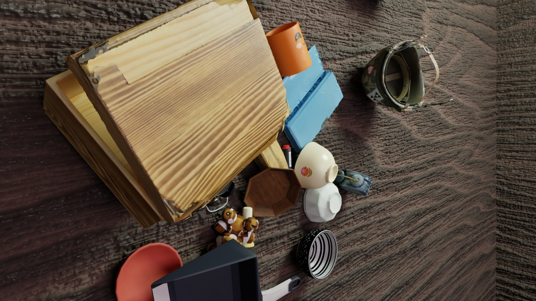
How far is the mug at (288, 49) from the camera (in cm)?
87.0
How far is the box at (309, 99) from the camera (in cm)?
94.9
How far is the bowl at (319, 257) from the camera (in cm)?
95.5
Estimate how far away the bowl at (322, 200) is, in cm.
99.3
